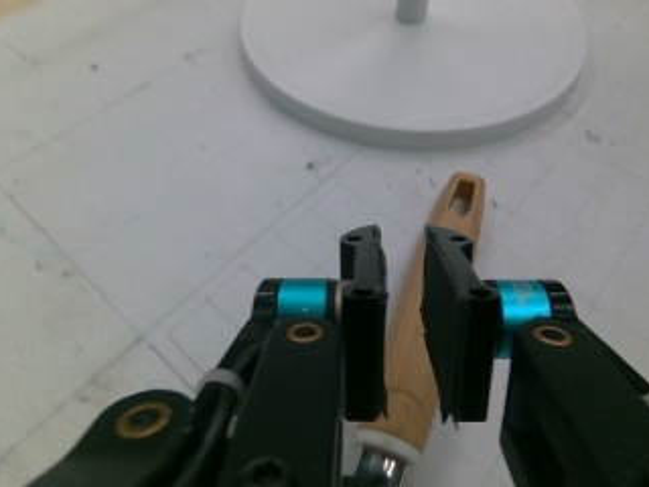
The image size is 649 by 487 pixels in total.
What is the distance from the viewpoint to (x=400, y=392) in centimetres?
13.5

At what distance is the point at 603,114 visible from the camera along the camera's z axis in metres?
0.230

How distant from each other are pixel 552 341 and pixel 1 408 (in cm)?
18.2

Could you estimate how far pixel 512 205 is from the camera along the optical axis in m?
0.198

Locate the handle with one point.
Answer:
(447,218)

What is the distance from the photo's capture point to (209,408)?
0.063m

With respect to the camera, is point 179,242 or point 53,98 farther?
point 53,98

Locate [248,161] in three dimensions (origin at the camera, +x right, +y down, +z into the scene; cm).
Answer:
(-3.7, -4.1, 22.3)

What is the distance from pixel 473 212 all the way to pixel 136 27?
252mm

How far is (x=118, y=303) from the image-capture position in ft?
0.601

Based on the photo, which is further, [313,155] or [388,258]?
[313,155]

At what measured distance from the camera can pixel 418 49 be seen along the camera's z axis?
0.820ft

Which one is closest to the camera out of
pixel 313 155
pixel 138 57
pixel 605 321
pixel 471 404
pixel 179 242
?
pixel 471 404

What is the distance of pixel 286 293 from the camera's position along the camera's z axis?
84 millimetres

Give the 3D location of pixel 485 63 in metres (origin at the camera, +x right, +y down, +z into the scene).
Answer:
(0.091, -0.101, 0.240)

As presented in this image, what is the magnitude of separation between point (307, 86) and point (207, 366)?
15.0 cm

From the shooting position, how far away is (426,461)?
0.143 m

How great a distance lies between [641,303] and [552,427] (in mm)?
150
